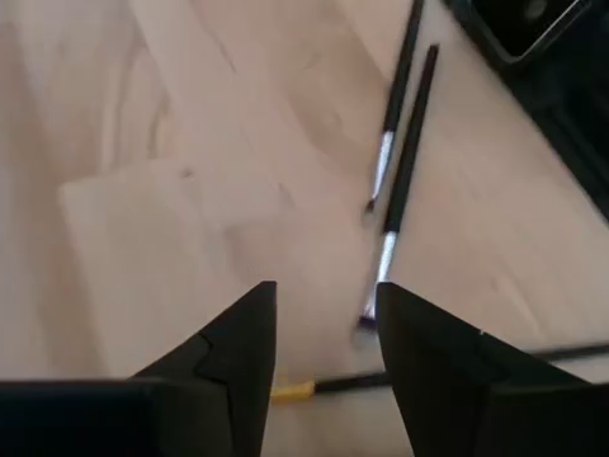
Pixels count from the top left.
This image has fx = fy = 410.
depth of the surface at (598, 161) about 186mm
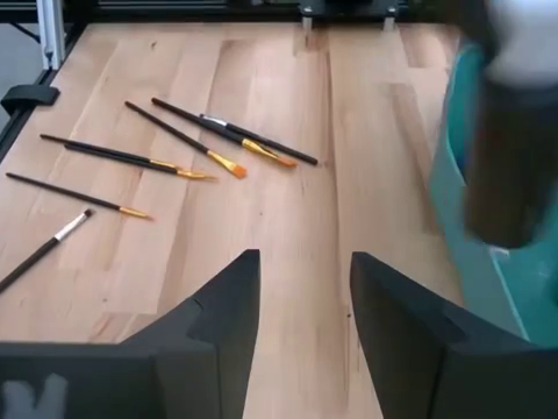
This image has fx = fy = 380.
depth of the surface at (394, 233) about 314mm
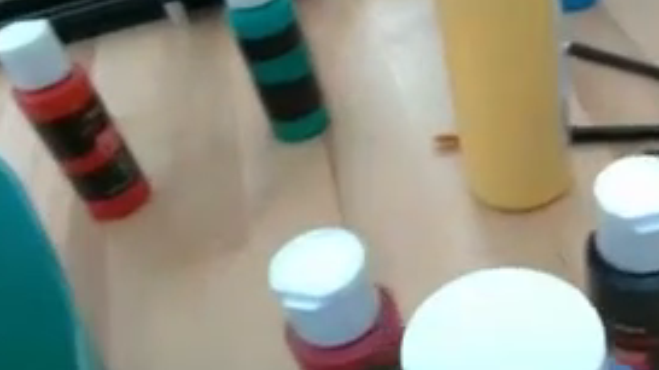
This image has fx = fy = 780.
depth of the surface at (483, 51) about 300mm
